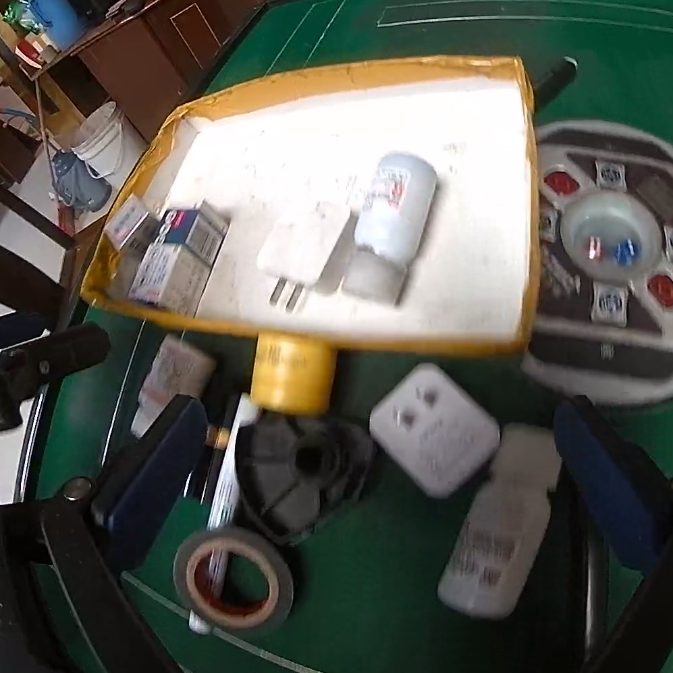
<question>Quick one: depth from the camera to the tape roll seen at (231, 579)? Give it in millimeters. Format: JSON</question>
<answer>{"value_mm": 167}</answer>
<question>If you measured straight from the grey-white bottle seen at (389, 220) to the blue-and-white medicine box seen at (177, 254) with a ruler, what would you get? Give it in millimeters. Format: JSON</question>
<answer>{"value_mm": 135}</answer>
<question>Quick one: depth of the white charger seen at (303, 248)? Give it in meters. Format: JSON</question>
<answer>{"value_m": 0.222}</answer>
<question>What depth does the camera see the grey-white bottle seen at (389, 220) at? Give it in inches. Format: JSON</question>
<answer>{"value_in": 8.0}</answer>
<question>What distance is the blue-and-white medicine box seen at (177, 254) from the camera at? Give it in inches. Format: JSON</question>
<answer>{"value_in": 9.2}</answer>
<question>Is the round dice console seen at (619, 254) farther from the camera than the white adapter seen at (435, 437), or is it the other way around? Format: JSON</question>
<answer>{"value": "round dice console"}</answer>
